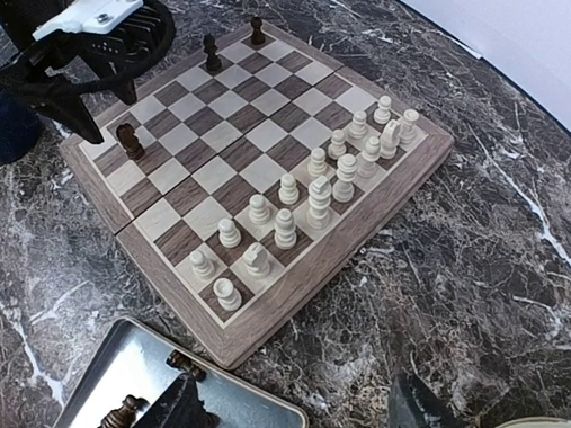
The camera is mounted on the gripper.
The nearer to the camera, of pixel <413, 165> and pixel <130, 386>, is pixel <130, 386>.
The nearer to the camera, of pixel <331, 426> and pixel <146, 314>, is pixel <331, 426>.
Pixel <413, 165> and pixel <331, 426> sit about 22.7 centimetres from each other.
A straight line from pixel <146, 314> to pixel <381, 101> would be 27.4 centimetres long.
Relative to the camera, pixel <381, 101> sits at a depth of 33.2 centimetres.
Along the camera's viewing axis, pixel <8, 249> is 32.5 centimetres out.
